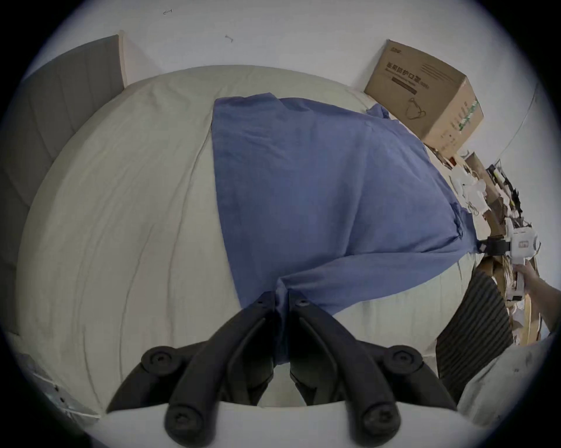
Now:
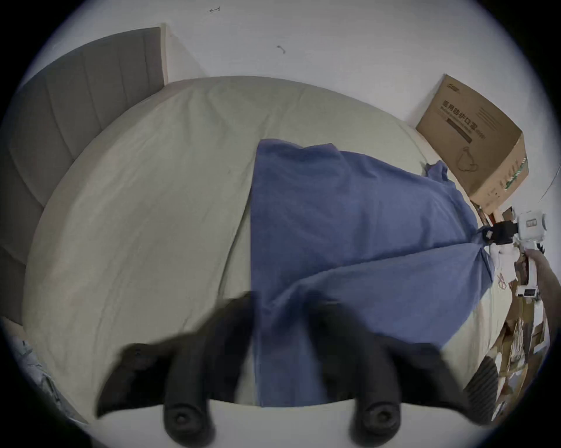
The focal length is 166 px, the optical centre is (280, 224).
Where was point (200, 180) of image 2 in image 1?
[173, 128]
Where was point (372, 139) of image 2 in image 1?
[313, 95]
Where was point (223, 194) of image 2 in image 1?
[191, 130]
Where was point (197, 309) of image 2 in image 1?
[173, 193]
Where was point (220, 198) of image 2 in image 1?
[189, 133]
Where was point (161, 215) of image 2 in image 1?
[144, 151]
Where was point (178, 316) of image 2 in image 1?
[158, 203]
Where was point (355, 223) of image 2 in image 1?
[295, 136]
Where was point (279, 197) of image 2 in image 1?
[232, 126]
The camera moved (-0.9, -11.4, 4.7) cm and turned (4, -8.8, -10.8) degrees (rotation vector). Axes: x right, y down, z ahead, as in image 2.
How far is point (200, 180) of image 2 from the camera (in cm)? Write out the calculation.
In image 1: (173, 128)
Lens distortion: too large to triangulate
Depth ≈ 19.2 cm
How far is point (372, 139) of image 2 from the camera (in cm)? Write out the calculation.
In image 1: (313, 95)
Lens distortion: too large to triangulate
Depth ≈ 35.8 cm
